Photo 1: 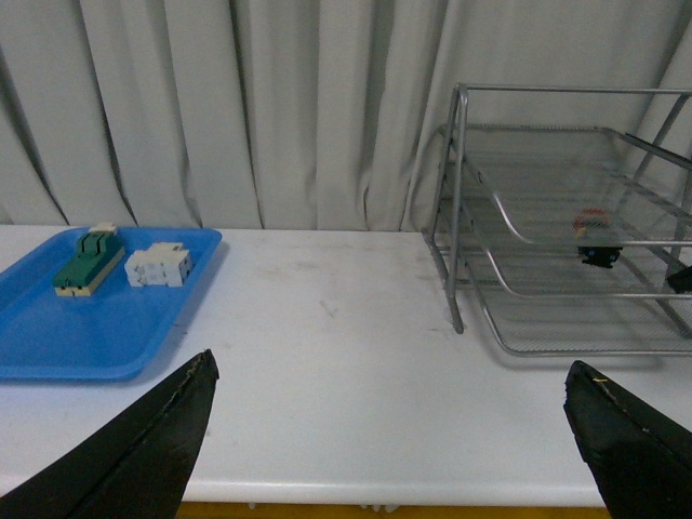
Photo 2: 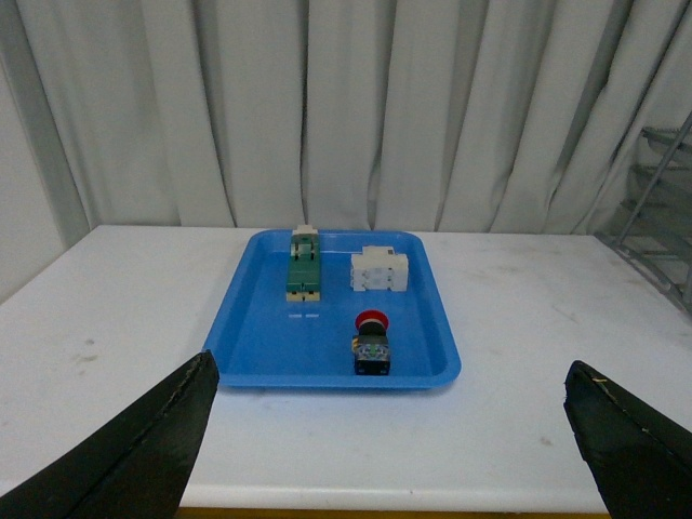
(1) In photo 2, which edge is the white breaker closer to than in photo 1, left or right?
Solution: right
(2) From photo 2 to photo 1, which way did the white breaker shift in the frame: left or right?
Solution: left
